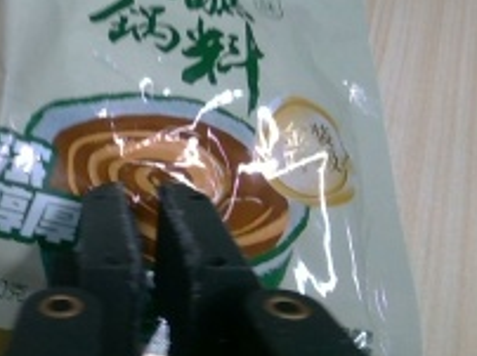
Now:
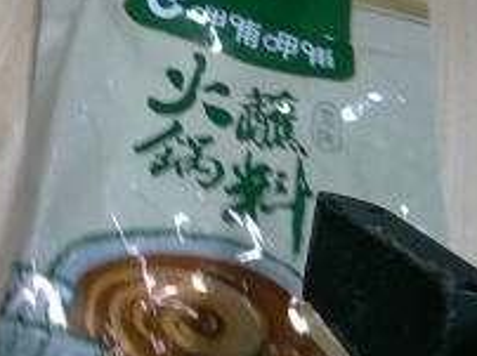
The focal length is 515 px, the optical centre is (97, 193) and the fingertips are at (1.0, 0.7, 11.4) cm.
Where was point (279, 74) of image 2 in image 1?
out of view
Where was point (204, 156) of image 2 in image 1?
[158, 24]
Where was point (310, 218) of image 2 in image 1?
[263, 75]
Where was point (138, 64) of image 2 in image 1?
out of view
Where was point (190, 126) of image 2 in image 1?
out of view
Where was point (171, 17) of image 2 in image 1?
out of view
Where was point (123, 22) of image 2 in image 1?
out of view
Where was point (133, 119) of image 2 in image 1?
out of view
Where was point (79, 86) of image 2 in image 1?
out of view
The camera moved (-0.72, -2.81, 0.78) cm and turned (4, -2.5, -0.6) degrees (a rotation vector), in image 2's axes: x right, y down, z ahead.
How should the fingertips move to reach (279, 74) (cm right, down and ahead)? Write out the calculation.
In image 1: out of view, so can't triangulate
Depth by eye ~ 15.5 cm
Right of the camera = (x - centre x) * depth / focal length = (279 - 97) * 15.5 / 515 = 5.5 cm
Down from the camera = (y - centre y) * depth / focal length = (74 - 193) * 15.5 / 515 = -3.6 cm
From the fingertips = (right, down, depth) - fingertips = (5.5, -3.6, 15.5) - (1.0, 0.7, 11.4) = (4.5, -4.3, 4.1) cm
Between the fingers? no
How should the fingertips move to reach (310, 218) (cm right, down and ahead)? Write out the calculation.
In image 1: (263, 75)
Lens distortion: small
With the camera's turn undone = (263, 75) rotated by (-4, 2.5, 0.6) degrees = (287, 113)
Disparity in y = 113 - 218 = -105 px
Pixels from centre = 113 - 193 = -80 px
Depth = (focal length * move down - pixels from centre * move ahead) / disparity = (515 * (-2.81) - (-80) * 0.78) / (-105) = (-1447.15 - (-62.4)) / (-105) = -1384.75 / (-105) = 13.2 cm
Right of the camera = (x - centre x) * depth / focal length = (310 - 97) * 13.2 / 515 = 5.5 cm
Down from the camera = (y - centre y) * depth / focal length = (218 - 193) * 13.2 / 515 = 0.6 cm
From the fingertips = (right, down, depth) - fingertips = (5.5, 0.6, 13.2) - (1.0, 0.7, 11.4) = (4.5, -0.1, 1.8) cm
Between the fingers? no
